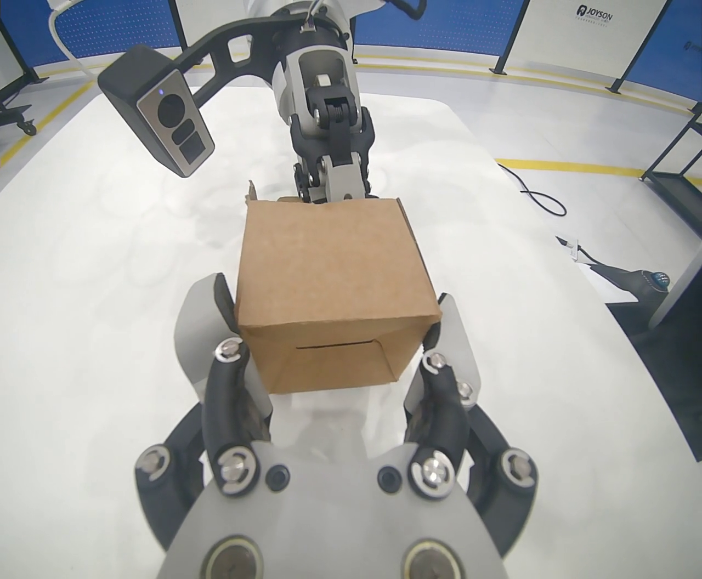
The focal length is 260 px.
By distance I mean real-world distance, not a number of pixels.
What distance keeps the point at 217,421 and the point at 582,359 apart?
249 millimetres

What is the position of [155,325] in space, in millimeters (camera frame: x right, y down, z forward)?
(-126, 22, 179)

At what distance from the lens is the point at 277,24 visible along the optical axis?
0.508 ft

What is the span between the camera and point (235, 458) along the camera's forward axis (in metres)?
0.060

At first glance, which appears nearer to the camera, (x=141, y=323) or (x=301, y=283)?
(x=301, y=283)

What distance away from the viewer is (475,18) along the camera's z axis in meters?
2.137

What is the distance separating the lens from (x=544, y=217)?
1.237 meters

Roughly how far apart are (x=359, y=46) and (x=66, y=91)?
101.12 inches

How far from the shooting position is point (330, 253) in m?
0.120

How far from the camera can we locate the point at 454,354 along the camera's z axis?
0.095 metres

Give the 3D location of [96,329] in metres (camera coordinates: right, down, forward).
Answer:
(-0.166, 0.024, 0.174)

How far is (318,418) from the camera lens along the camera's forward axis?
6.06 inches

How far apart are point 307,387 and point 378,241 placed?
0.293ft

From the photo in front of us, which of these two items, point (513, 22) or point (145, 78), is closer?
point (145, 78)

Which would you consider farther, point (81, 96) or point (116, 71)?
point (81, 96)

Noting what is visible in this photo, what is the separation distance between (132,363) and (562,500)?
27.1 cm

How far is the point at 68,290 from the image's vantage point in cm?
18.9
